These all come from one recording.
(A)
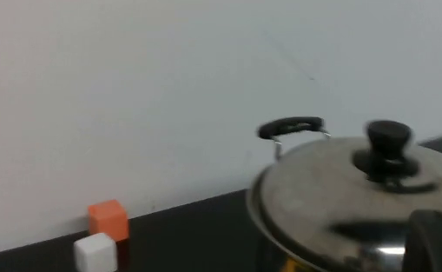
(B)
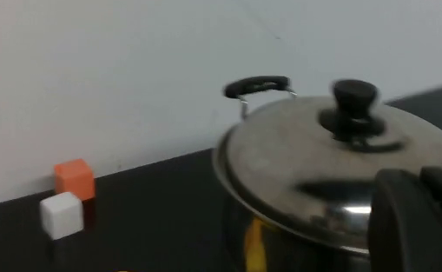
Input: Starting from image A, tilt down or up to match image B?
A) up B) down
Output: B
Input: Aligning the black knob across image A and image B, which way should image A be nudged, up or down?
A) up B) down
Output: A
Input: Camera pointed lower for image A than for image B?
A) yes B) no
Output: B
